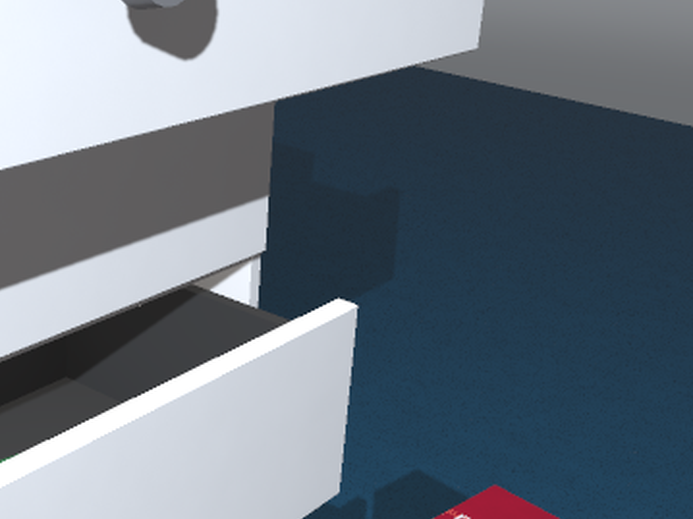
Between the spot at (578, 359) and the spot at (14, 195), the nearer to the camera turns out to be the spot at (14, 195).
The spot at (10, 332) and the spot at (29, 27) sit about 19.7 centimetres from each other.
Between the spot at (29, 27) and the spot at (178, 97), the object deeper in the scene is the spot at (178, 97).
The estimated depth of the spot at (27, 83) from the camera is 30.5 centimetres.
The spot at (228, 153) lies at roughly 55.7 centimetres from the camera.
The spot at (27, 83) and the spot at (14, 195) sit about 15.4 centimetres from each other.
